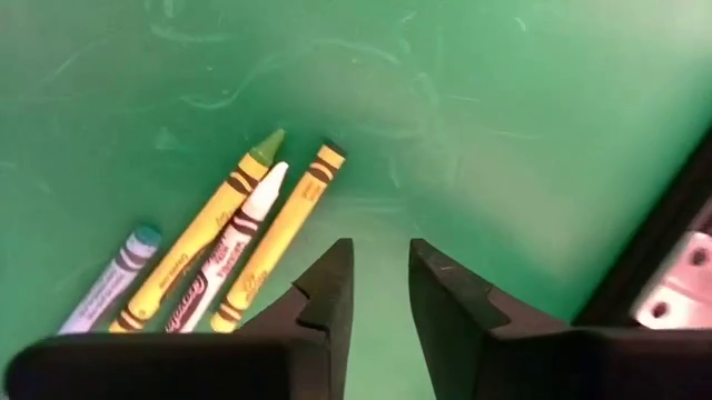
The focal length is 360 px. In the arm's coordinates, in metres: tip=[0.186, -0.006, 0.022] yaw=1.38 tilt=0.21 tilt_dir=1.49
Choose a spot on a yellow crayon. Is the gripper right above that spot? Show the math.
Yellow crayon: at (325, 166)
Going straight down, the gripper lands at: (364, 217)
Gap right in the picture ≈ -0.016 m
Gap up in the picture ≈ 0.022 m
Picture right, in the arm's axes = (cos(yaw), sin(yaw)) = (cos(1.38), sin(1.38)) = (0.190, 0.982)
Picture up, in the arm's axes = (-sin(yaw), cos(yaw)) = (-0.982, 0.190)
Move = gap right * picture right + gap up * picture up = -0.016 * (0.190, 0.982) + 0.022 * (-0.982, 0.190) = (-0.025, -0.012) m
Goal = tip + move = (0.186, -0.006) + (-0.025, -0.012) = (0.161, -0.018) m
Length of the move = sqrt((-0.025)^2 + (-0.012)^2) = 0.028 m
Lined up (within 0.02 m)? 0.028 >= 0.02, so no
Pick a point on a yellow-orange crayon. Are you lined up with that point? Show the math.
Yellow-orange crayon: at (201, 232)
Going straight down, the gripper lands at: (364, 217)
Gap right in the picture ≈ -0.057 m
Gap up in the picture ≈ 0.002 m
Picture right, in the arm's axes = (cos(yaw), sin(yaw)) = (cos(1.38), sin(1.38)) = (0.190, 0.982)
Picture up, in the arm's axes = (-sin(yaw), cos(yaw)) = (-0.982, 0.190)
Move = gap right * picture right + gap up * picture up = -0.057 * (0.190, 0.982) + 0.002 * (-0.982, 0.190) = (-0.013, -0.056) m
Goal = tip + move = (0.186, -0.006) + (-0.013, -0.056) = (0.173, -0.062) m
Length of the move = sqrt((-0.013)^2 + (-0.056)^2) = 0.057 m
Lined up (within 0.02 m)? 0.057 >= 0.02, so no
